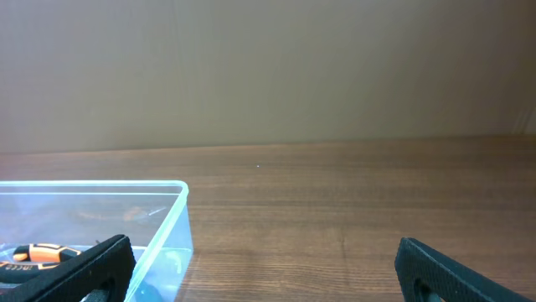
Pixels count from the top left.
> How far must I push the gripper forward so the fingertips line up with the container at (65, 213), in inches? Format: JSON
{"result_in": 8.1}
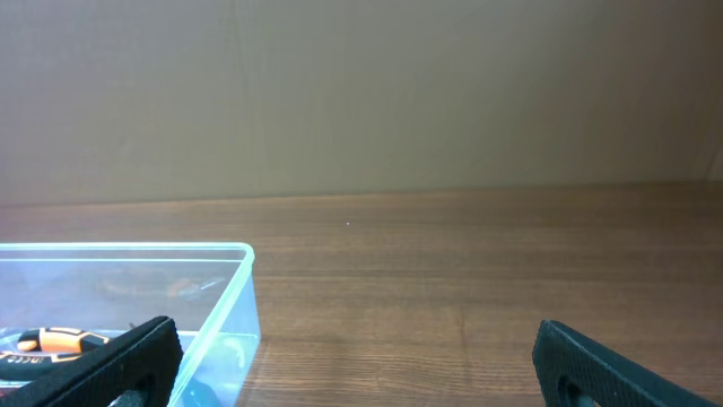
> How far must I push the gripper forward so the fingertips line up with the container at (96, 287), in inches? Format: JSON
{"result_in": 8.1}
